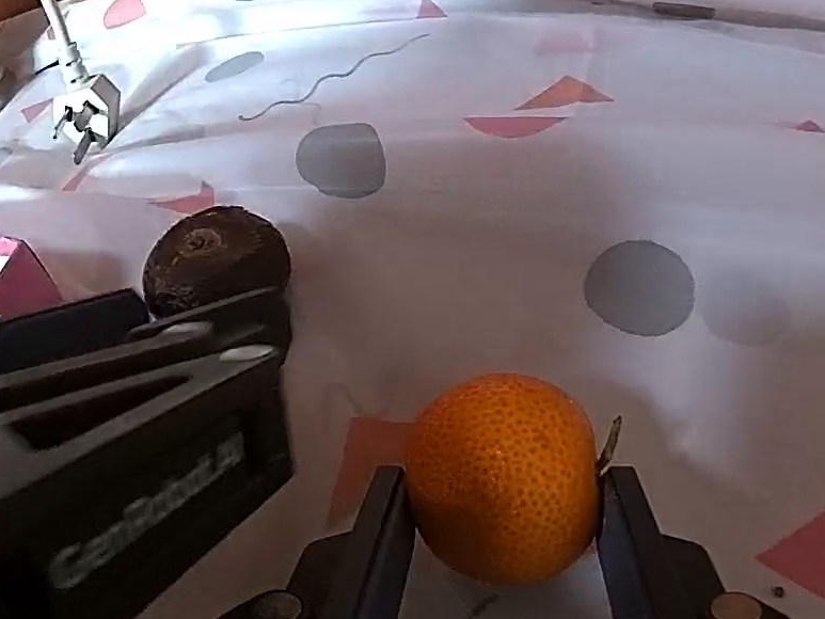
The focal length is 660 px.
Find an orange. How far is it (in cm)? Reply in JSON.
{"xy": [503, 451], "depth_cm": 10.5}
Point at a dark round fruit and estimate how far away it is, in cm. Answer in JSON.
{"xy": [218, 254], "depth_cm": 16.7}
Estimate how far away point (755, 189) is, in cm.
18.2
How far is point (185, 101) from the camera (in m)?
0.27
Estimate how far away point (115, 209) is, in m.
0.20
